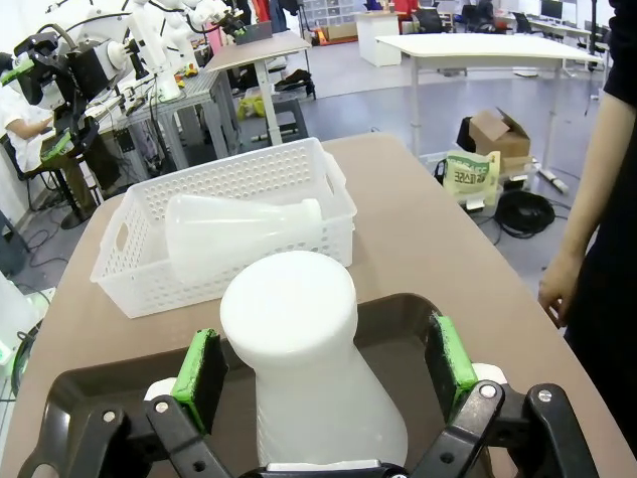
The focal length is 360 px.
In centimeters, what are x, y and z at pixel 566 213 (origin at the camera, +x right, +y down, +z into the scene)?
(134.2, -14.4, 166.6)

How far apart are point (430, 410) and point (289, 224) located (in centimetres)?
23.3

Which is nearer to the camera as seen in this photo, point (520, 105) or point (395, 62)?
point (520, 105)

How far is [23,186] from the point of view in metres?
2.60

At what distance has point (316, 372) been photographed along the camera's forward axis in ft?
0.37

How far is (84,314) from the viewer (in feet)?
1.29

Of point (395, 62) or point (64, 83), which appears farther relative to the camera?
point (395, 62)

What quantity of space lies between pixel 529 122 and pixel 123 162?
3.35 m

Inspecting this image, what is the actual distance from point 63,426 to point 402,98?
11.997ft

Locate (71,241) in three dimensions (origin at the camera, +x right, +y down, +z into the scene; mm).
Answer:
(-1787, 4, 2234)

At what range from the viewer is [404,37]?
65.02 inches

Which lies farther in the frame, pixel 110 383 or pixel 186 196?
pixel 186 196

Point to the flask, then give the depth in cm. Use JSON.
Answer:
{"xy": [299, 341], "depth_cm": 10.8}

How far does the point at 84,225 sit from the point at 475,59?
2.71m

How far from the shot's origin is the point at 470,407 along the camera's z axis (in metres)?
0.08

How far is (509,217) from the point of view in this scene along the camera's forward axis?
1.66 metres

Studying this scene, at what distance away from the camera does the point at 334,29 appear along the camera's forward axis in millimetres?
5730

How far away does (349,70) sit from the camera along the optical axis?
4529 millimetres
